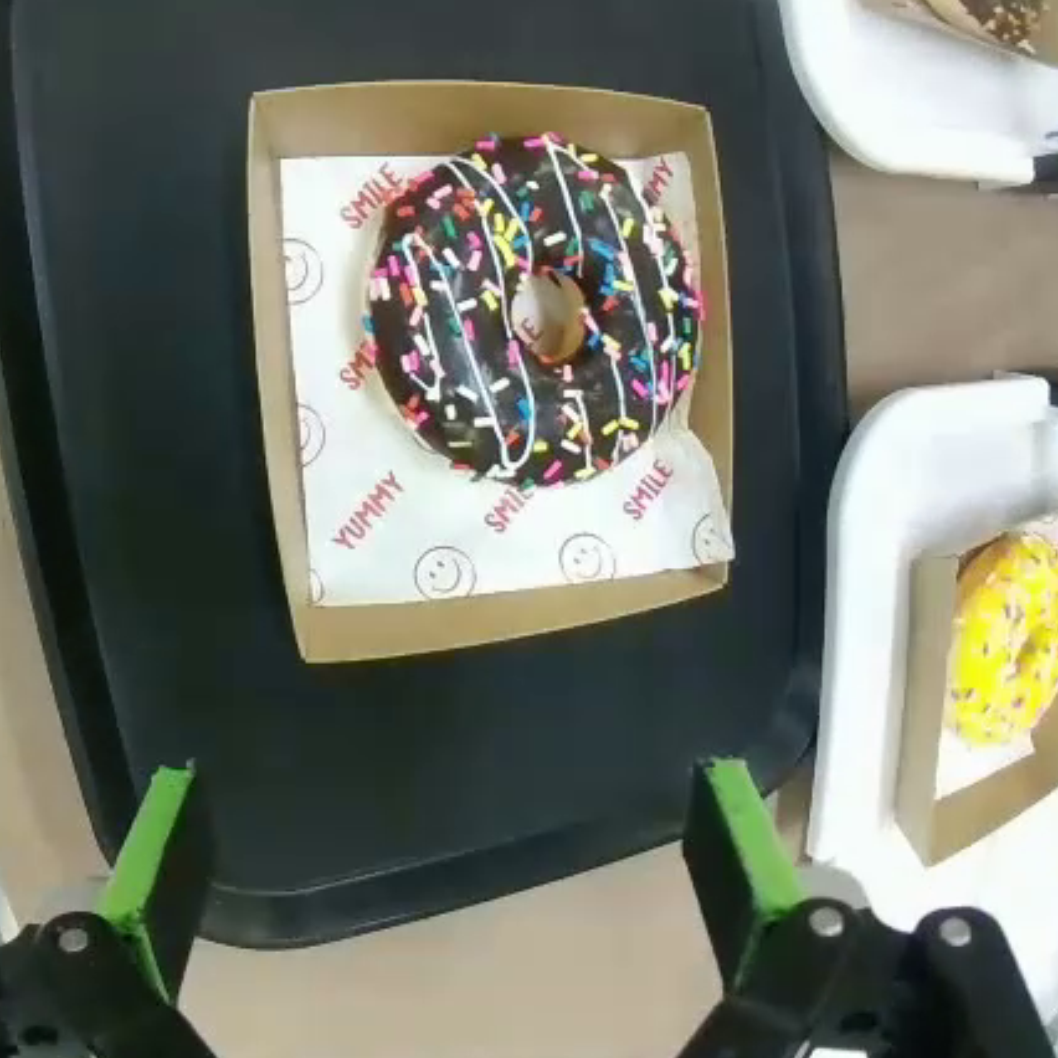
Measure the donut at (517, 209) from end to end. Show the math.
Real size ≈ 9.1 cm
Edges: (444, 160), (617, 462)
Apparent size = √((617 - 444)² + (462 - 160)²) = 348 px
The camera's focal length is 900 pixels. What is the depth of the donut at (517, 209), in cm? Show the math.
Depth = focal length × real size / apparent size = 900 × 9.1 / 348 = 23.5 cm
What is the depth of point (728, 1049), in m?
0.072
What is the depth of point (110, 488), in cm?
24.2
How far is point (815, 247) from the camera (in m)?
0.278
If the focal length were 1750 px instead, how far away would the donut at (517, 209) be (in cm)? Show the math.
Depth = focal length × real size / apparent size = 1750 × 9.1 / 348 = 45.8 cm
